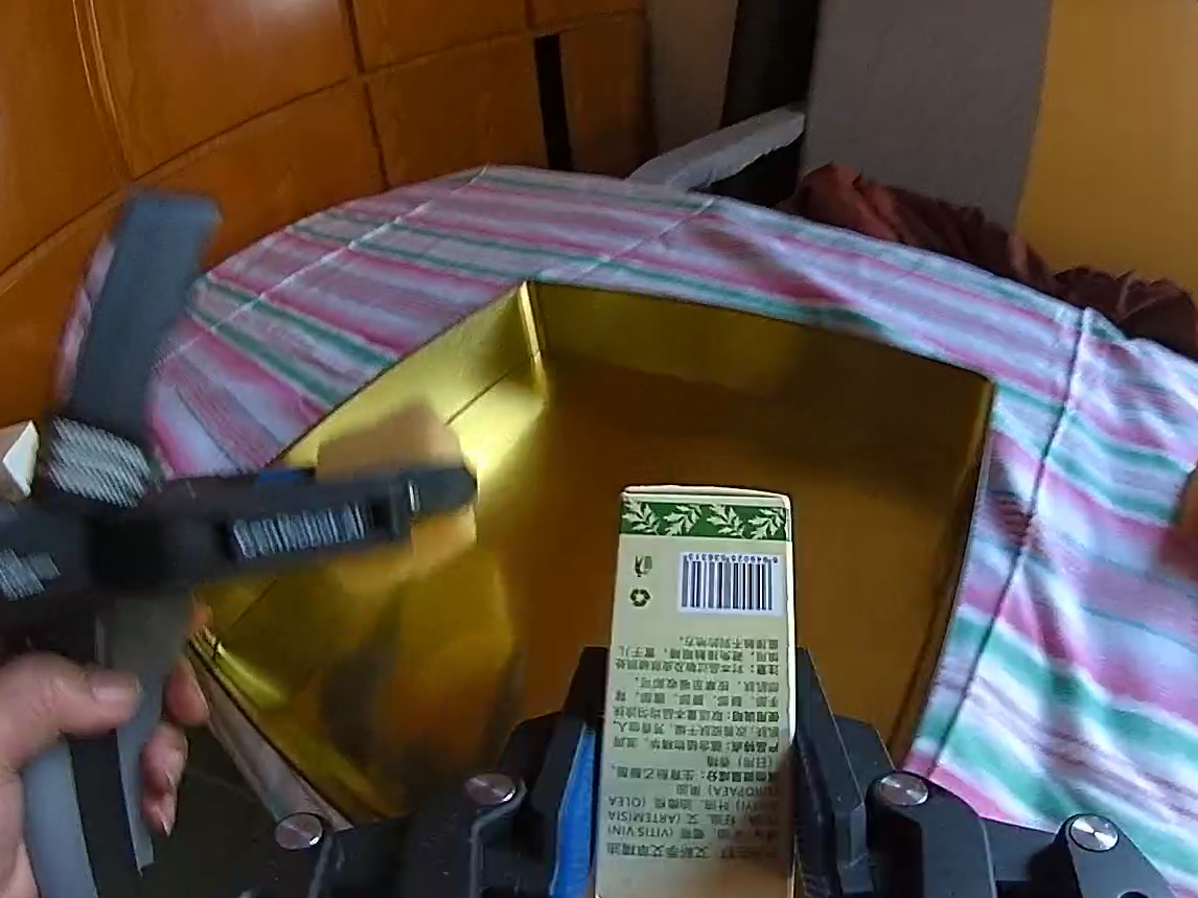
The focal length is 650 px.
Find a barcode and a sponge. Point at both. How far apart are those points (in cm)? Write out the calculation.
Barcode: pixel (730, 583), depth ≈ 10.3 cm
Sponge: pixel (392, 436), depth ≈ 19.7 cm
Gap across the image ≈ 11.1 cm
Depth gap = 19.7 - 10.3 = 9.4 cm
Straight-line distance = sqrt(gap across the image^2 + depth gap^2) = sqrt(11.1^2 + 9.4^2) = 14.5 cm
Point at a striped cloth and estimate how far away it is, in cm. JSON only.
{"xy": [1092, 655], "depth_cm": 21.5}
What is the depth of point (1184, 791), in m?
0.17
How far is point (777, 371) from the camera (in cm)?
32.3
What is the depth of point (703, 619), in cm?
10.1
